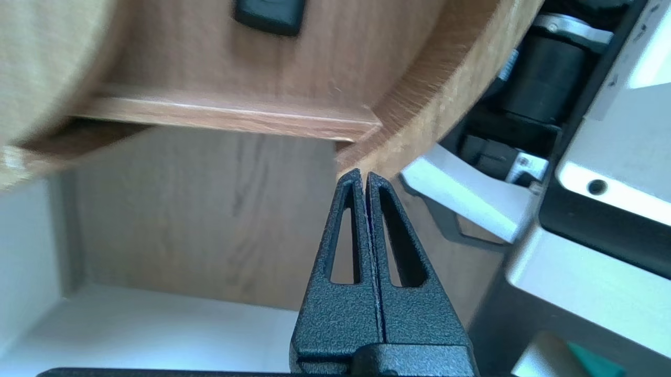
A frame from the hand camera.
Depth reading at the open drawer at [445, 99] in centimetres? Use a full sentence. In this image, the depth of the open drawer at [445, 99] is roughly 17.7cm.
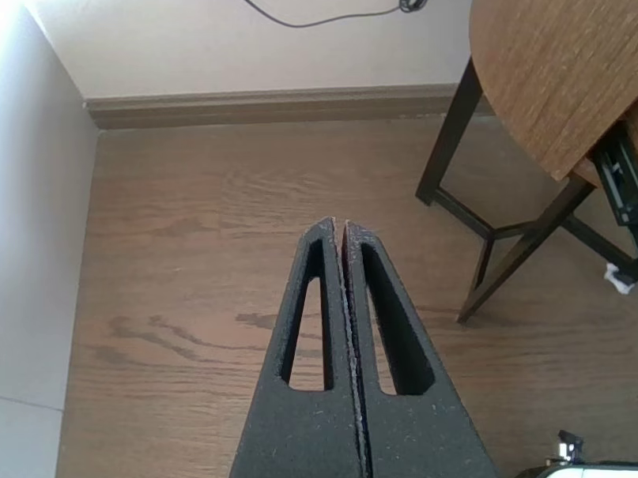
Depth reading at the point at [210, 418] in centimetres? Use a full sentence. In this image, the depth of the point at [210, 418] is roughly 84.1cm.
